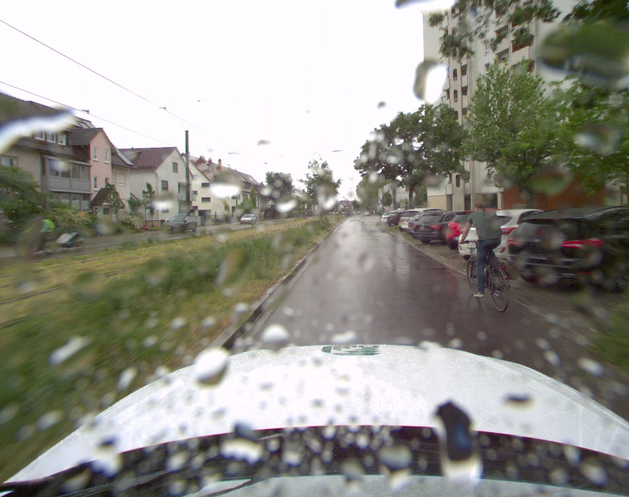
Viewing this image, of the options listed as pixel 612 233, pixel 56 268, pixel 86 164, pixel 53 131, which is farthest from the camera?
pixel 86 164

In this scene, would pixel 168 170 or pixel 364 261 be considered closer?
pixel 364 261

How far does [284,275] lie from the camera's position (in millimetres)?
7812

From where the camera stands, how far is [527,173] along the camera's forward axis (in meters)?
18.8

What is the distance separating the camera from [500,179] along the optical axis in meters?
21.5

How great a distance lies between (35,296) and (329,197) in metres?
29.1

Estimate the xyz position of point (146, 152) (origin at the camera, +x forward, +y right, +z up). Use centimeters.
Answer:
(4975, -2293, 1316)

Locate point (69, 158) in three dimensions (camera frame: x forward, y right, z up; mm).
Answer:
(31878, -21059, 7843)

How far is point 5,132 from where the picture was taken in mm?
26869

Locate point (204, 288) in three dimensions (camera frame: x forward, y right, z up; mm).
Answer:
(6865, -1997, -707)

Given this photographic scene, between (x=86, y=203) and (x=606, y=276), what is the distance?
38.0 meters

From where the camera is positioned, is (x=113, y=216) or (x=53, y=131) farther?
(x=113, y=216)

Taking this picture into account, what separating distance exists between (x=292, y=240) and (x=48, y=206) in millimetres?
23840

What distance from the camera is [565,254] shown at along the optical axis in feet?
18.8

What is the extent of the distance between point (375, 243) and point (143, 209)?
39.1m

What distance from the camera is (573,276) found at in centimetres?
559

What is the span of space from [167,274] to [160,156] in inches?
1848

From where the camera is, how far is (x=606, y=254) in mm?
5450

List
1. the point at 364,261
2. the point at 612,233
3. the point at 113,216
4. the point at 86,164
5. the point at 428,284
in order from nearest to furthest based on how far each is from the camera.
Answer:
1. the point at 612,233
2. the point at 428,284
3. the point at 364,261
4. the point at 86,164
5. the point at 113,216

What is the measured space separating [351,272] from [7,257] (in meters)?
16.5

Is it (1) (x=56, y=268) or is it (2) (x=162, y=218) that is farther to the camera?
(2) (x=162, y=218)

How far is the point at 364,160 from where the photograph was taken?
27.0m

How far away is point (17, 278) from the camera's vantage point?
402 inches
